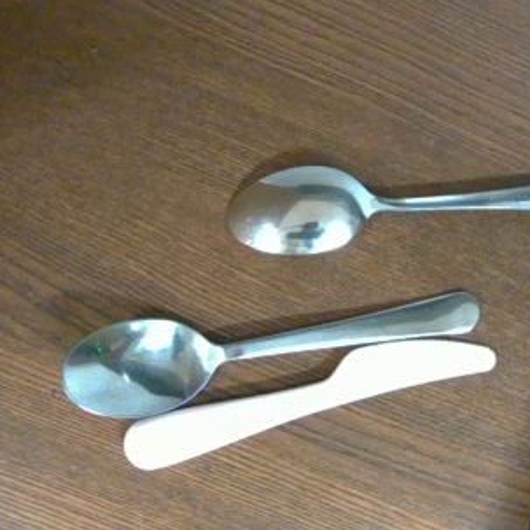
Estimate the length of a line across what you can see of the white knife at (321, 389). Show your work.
Physical span ≈ 16.8 cm
Opposite edges: (125, 448), (474, 344)
Span in the image = √((474 - 125)² + (448 - 344)²) = 364 px
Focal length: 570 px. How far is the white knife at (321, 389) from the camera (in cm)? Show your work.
Depth = focal length × physical span / span in the image = 570 × 16.8 / 364 = 26.3 cm
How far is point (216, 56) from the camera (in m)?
0.280
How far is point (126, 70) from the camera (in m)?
0.276
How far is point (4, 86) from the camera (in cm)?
26.9
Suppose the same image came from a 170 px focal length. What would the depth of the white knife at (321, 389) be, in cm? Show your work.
Depth = focal length × physical span / span in the image = 170 × 16.8 / 364 = 7.8 cm
